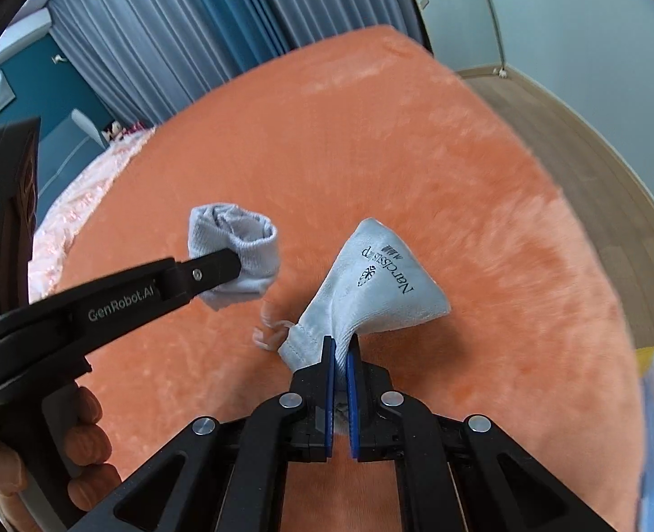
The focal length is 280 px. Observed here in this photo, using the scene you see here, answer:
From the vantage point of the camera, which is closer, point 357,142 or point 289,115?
point 357,142

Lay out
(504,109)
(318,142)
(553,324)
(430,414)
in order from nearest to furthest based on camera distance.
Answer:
(430,414), (553,324), (318,142), (504,109)

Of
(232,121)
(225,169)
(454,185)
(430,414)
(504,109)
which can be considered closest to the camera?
(430,414)

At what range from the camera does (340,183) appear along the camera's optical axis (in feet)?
0.93

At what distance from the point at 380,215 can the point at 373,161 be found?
0.278 ft

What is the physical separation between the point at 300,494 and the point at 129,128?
2.59 meters

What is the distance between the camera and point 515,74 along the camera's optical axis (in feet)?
3.72

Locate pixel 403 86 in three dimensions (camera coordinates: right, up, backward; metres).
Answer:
(0.121, 0.297, -0.382)

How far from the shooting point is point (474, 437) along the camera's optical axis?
2.23 inches

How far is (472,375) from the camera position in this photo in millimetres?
138

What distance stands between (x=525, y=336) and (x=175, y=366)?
0.29m

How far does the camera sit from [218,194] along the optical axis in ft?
1.28

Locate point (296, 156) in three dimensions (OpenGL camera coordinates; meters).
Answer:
(-0.041, 0.147, -0.356)

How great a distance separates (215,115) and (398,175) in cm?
76.4

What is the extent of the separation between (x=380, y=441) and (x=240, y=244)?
0.422 ft

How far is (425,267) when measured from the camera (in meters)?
0.19

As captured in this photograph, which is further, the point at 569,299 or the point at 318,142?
the point at 318,142

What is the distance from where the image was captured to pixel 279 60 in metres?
1.00

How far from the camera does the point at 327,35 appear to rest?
130.5cm

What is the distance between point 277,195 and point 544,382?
0.31m

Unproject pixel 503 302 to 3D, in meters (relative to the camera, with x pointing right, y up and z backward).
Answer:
(0.114, -0.023, -0.154)

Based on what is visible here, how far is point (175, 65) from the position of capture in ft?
4.54

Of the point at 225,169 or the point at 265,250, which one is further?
the point at 225,169
